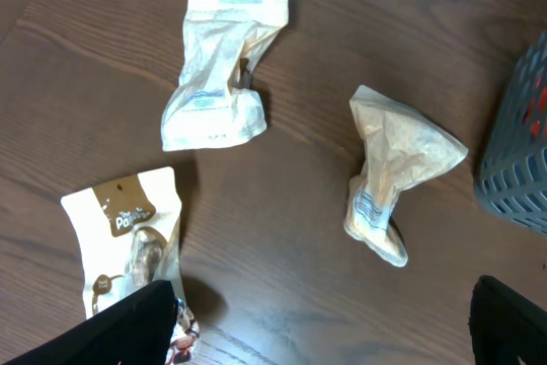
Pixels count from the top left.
Query: In this wrist photo, which way must the cream packet at column 413, row 151 be shifted sideways to sit at the horizontal centre?
Result: left
Query: The tan packet at column 123, row 212: move left or right to align with the gripper?
Result: right
Query: In the camera image, is the tan packet at column 123, row 212 up or down from the cream packet at column 413, row 151?
Result: down
